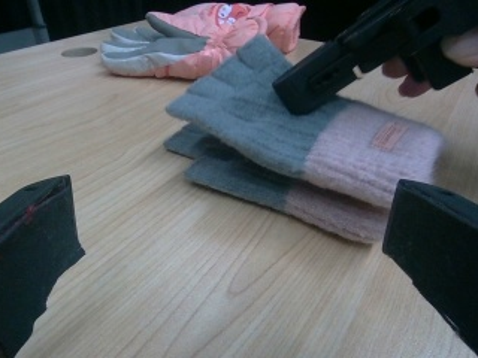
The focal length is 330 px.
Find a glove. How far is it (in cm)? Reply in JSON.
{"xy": [194, 38], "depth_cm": 34.6}
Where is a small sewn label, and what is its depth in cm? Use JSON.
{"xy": [392, 130], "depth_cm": 17.0}
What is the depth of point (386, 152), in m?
0.160
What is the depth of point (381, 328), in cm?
13.2
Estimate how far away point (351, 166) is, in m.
0.158
